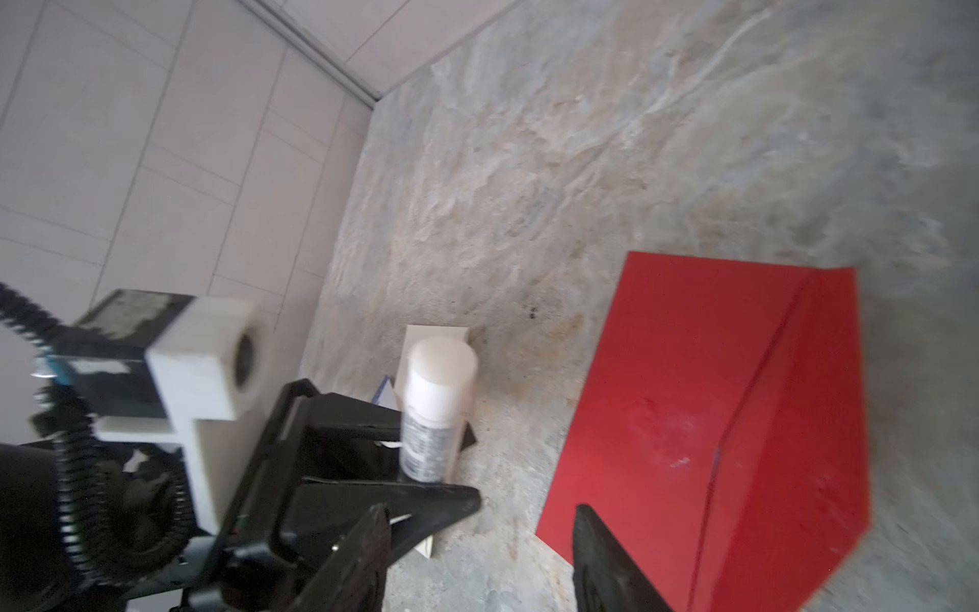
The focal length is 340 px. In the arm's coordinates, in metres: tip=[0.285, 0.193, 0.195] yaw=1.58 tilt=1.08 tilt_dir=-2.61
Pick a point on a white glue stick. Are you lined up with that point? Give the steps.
White glue stick: pixel (443, 362)
Going straight down, the gripper lands at: (661, 501)
Error right in the picture ~ -0.009 m
Error up in the picture ~ 0.045 m
Picture right, in the arm's axes = (cos(yaw), sin(yaw)) = (cos(1.58), sin(1.58)) = (-0.009, 1.000)
Picture up, in the arm's axes = (-sin(yaw), cos(yaw)) = (-1.000, -0.009)
Move = error right * picture right + error up * picture up = -0.009 * (-0.009, 1.000) + 0.045 * (-1.000, -0.009) = (-0.045, -0.009) m
New position = tip + move = (0.285, 0.193) + (-0.045, -0.009) = (0.240, 0.184) m
Distance to move = sqrt((-0.045)**2 + (-0.009)**2) = 0.046 m
Lined up (within 0.02 m)? 0.046 >= 0.02, so no
